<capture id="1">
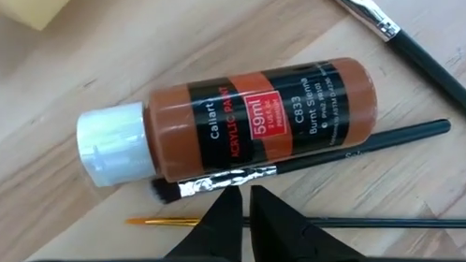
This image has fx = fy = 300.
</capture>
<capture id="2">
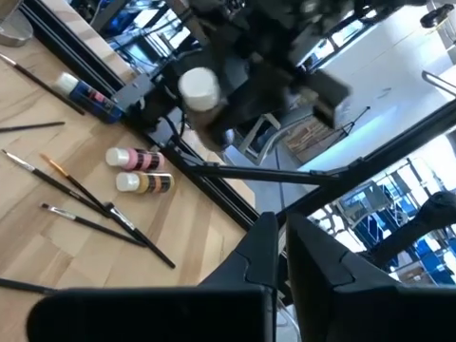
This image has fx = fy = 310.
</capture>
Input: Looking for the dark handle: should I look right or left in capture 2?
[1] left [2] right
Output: 1
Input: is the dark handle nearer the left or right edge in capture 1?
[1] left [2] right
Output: 2
